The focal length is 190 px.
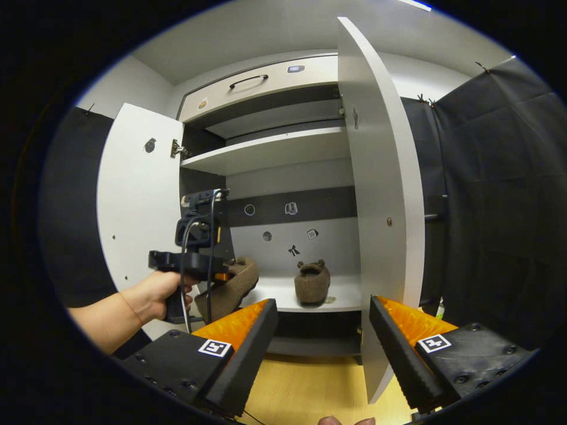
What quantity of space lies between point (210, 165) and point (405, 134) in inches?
22.77

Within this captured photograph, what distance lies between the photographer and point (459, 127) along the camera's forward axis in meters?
0.61

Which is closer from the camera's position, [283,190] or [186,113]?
[186,113]

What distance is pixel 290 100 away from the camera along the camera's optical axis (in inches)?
17.52

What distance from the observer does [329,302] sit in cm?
41.8

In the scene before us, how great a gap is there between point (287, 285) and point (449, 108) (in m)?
1.41

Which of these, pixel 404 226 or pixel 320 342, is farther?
pixel 320 342

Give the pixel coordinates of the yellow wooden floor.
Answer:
(307,389)

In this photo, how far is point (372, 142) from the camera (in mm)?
169

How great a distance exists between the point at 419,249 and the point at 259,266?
2.358ft

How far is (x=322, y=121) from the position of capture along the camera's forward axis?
2.094 ft

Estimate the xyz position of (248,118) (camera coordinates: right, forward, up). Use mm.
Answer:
(-133, 558, 355)

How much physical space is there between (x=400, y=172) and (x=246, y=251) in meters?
0.74

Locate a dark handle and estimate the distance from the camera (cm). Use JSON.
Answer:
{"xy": [248, 81], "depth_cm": 40.5}

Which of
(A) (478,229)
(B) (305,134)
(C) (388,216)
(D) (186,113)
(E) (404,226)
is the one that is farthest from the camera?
(A) (478,229)

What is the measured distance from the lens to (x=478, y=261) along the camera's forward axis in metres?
0.56

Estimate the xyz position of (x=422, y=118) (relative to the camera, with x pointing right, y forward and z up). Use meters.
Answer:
(0.873, 0.854, 0.740)

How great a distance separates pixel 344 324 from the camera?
1.727 ft

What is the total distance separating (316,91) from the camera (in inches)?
15.44
